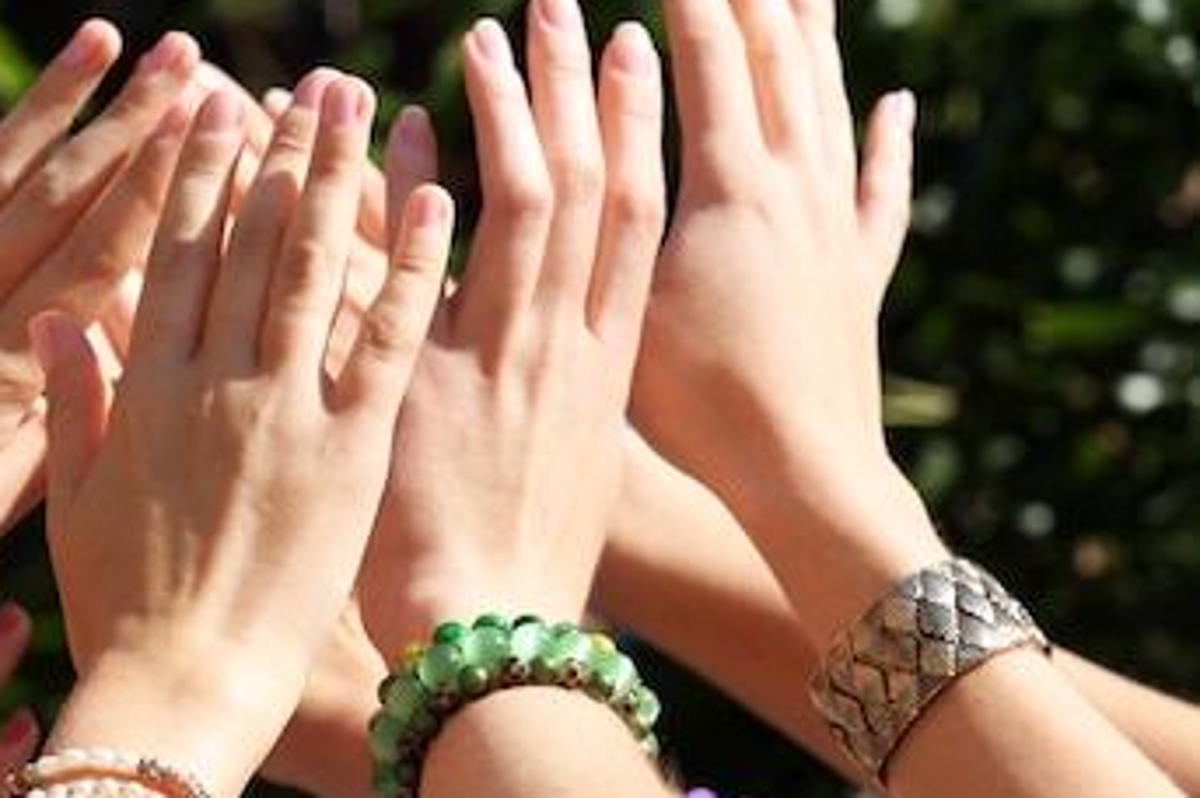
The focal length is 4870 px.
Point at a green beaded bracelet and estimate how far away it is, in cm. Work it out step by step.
Position in the image: (488, 673)
Opposite edges: (372, 726), (627, 656)
Span in pixels = sqrt((627 - 372)^2 + (726 - 656)^2) = 264 px
Physical span: about 6.3 cm
Depth = focal length * physical span / span in pixels = 4870 * 6.3 / 264 = 116.2 cm
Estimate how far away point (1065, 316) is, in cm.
157.2
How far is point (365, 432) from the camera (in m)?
1.180
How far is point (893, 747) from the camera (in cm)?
112.9
